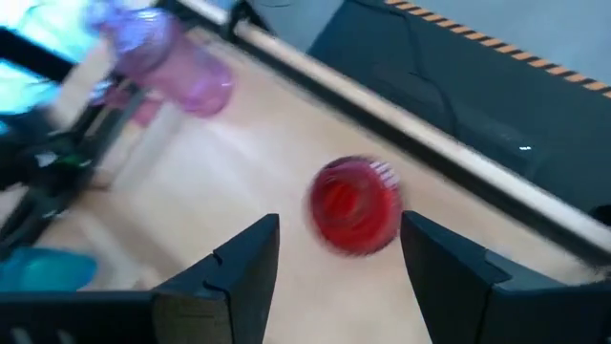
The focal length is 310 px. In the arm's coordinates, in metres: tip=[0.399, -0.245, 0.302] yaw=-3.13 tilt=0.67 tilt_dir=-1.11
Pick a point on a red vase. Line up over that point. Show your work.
Red vase: pixel (355, 205)
Spot straight below the gripper: (371, 234)
Error right in the image ≈ -0.008 m
Error up in the image ≈ 0.016 m
Image right, in the arm's axes = (cos(yaw), sin(yaw)) = (cos(-3.13), sin(-3.13)) = (-1.000, -0.012)
Image up, in the arm's axes = (-sin(yaw), cos(yaw)) = (0.012, -1.000)
Move = error right × image right + error up × image up = -0.008 × (-1.000, -0.012) + 0.016 × (0.012, -1.000) = (0.008, -0.016) m
Target = tip + move = (0.399, -0.245) + (0.008, -0.016) = (0.407, -0.261) m
Distance to move = √(0.008² + (-0.016)²) = 0.018 m
Lined up already (within 0.02 m)? 0.018 < 0.02, so yes
